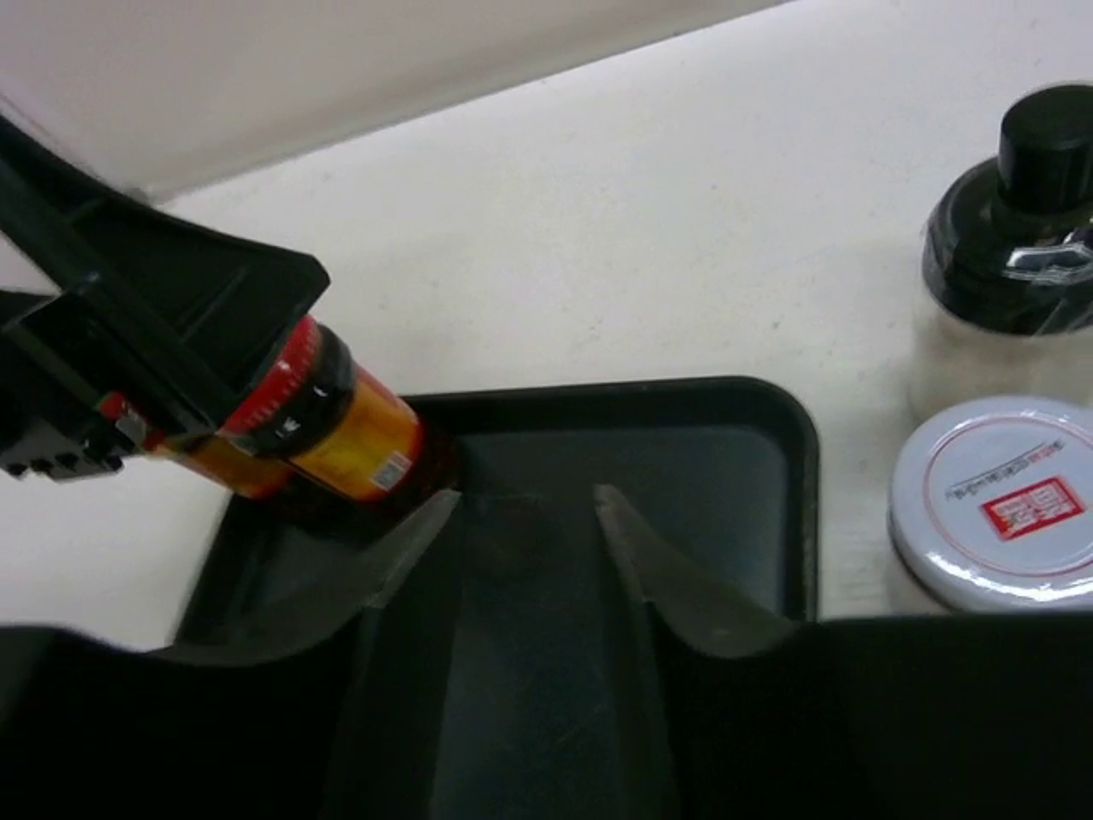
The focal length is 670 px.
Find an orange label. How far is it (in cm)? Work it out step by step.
Location: (333, 436)
Opposite edges: (333, 488), (399, 398)
Apparent size = √((399 − 333)² + (488 − 398)²) = 112 px
Physical size ≈ 5.4 cm
Depth = focal length × physical size ÷ apparent size = 670 × 5.4 ÷ 112 = 32.3 cm
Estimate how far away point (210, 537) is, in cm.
43.8
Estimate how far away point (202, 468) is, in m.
0.344
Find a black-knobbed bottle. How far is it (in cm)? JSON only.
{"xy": [1017, 240], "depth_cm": 18.8}
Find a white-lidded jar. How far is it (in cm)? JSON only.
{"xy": [999, 504], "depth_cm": 17.6}
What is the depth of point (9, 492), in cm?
57.2
